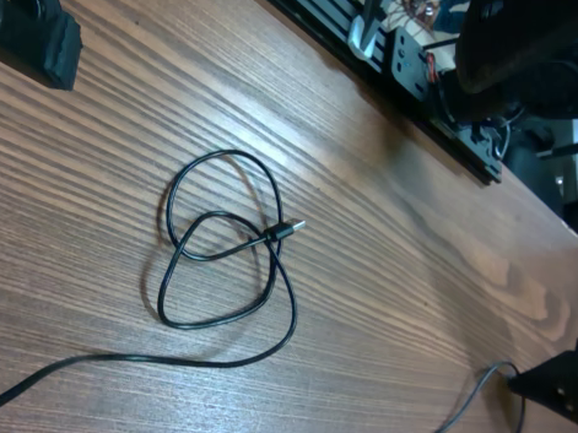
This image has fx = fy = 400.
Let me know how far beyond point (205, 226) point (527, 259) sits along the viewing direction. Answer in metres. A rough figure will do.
0.33 m.
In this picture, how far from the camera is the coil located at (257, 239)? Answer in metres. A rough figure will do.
0.27 m.
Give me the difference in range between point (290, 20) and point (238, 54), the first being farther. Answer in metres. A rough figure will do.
0.04 m.
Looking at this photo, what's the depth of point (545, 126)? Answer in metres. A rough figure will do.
1.98 m.
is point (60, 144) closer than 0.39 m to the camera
Yes.
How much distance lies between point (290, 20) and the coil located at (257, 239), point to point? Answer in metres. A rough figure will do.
0.20 m.
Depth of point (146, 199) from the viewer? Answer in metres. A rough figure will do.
0.23 m.
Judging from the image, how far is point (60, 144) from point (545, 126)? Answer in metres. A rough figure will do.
2.27 m.
